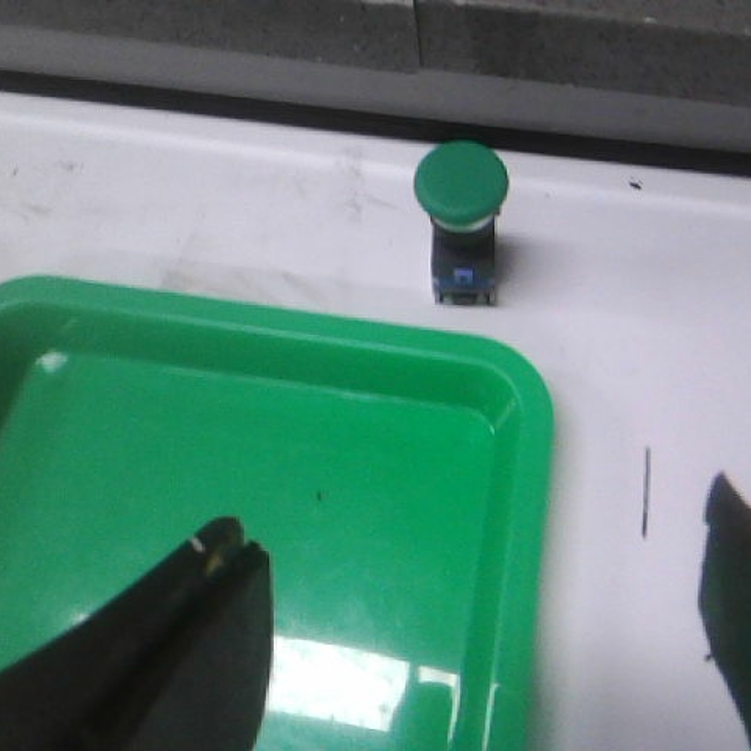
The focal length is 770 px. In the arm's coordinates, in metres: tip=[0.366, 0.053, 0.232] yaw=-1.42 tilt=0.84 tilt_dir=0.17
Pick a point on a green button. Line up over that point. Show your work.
Green button: at (460, 180)
Spot straight below the gripper: (500, 681)
Error right in the picture ≈ -0.008 m
Error up in the picture ≈ 0.178 m
Picture right, in the arm's axes = (cos(yaw), sin(yaw)) = (cos(-1.42), sin(-1.42)) = (0.150, -0.989)
Picture up, in the arm's axes = (-sin(yaw), cos(yaw)) = (0.989, 0.150)
Move = error right × picture right + error up × picture up = -0.008 × (0.150, -0.989) + 0.178 × (0.989, 0.150) = (0.175, 0.035) m
Target = tip + move = (0.366, 0.053) + (0.175, 0.035) = (0.541, 0.088) m
Distance to move = √(0.175² + 0.035²) = 0.178 m
Lined up before the move (within 0.02 m)? 0.178 ≥ 0.02, so no
